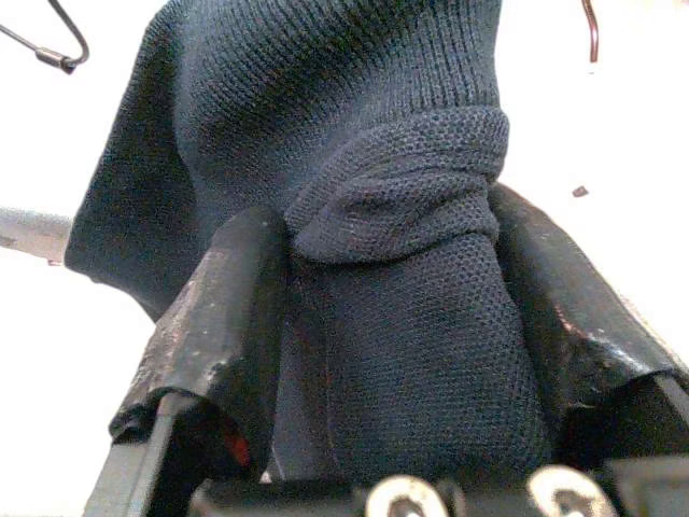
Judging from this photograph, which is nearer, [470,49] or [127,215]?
[470,49]

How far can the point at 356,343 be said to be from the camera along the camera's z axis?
8.2 cm

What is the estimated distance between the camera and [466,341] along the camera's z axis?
0.220ft

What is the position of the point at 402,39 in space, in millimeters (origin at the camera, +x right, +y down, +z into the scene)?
(10, -36, 72)

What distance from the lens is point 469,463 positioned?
65mm

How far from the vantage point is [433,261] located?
0.231 ft

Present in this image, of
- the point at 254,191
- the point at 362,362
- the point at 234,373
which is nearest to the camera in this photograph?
the point at 234,373

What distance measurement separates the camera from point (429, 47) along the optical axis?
0.071 meters

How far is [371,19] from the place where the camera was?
7.2 centimetres

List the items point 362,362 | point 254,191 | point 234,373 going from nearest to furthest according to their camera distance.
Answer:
point 234,373
point 362,362
point 254,191

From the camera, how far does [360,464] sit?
80 mm

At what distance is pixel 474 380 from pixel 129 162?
97 millimetres

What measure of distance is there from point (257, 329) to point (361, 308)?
0.92 inches

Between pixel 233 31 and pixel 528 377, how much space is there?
79 mm

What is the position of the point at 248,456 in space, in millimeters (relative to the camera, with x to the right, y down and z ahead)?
(-13, 28, 60)

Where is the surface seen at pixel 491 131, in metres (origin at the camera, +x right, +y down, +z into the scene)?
(0.024, -0.020, 0.070)

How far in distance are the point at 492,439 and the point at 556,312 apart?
0.021 metres

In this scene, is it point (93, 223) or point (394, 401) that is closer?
point (394, 401)

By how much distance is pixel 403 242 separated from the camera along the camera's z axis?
7.1 centimetres

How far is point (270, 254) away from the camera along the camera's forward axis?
7.9 cm

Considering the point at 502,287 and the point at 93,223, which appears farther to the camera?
the point at 93,223

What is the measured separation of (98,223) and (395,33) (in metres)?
0.093
